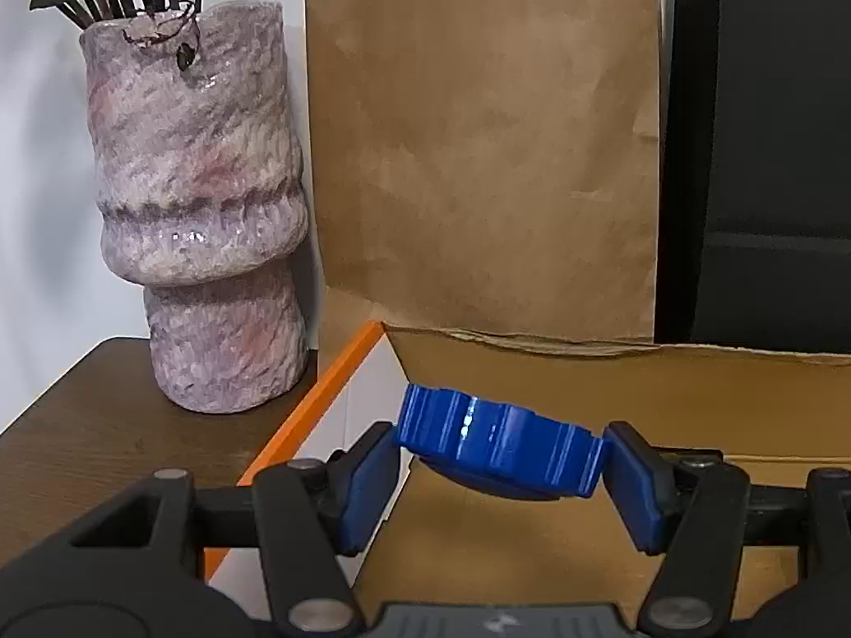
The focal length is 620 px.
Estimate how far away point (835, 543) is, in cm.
7.2
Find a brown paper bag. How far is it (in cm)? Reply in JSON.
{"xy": [487, 138], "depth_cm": 32.8}
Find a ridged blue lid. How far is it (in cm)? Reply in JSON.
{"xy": [497, 443], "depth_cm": 12.7}
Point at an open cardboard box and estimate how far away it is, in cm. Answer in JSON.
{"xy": [671, 379], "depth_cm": 30.9}
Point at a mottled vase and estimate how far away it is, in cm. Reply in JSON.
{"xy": [199, 206], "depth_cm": 29.6}
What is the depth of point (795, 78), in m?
0.260
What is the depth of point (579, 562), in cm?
25.8
